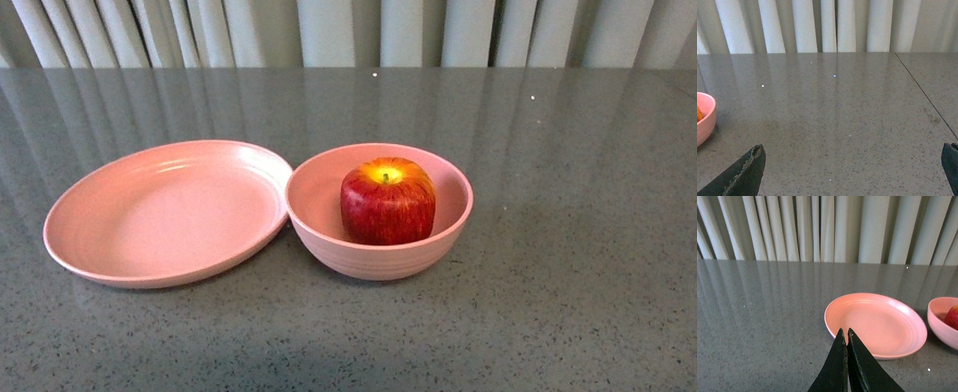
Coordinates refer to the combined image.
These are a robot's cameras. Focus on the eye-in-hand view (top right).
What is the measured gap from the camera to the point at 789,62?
64.1 cm

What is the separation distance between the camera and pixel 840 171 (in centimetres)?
28.8

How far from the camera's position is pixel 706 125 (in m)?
0.303

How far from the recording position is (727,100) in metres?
0.457

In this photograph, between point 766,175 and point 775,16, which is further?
point 775,16

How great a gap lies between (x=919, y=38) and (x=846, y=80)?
0.349 m

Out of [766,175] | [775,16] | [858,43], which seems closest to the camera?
[766,175]

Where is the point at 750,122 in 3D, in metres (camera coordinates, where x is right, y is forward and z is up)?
(-0.137, 0.387, -0.043)

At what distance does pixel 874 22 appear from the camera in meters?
0.677

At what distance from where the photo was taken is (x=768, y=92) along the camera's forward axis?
1.599 ft

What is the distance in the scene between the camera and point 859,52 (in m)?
0.704

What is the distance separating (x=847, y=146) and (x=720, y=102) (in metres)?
0.286

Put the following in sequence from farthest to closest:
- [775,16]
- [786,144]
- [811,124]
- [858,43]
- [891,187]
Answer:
[858,43] > [775,16] > [811,124] > [786,144] > [891,187]

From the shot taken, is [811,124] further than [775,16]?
No

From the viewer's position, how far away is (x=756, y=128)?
37.2 cm

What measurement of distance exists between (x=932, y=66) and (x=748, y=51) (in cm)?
57.2

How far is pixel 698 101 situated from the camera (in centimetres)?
37.3

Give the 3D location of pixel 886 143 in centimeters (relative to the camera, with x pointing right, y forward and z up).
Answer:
(9.0, 33.3, -6.9)

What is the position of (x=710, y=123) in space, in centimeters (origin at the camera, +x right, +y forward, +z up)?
(-16.6, 31.3, -3.6)

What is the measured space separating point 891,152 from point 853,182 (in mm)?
79

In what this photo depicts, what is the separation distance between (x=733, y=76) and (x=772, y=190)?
389mm

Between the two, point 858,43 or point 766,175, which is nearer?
point 766,175

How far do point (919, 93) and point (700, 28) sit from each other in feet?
2.268
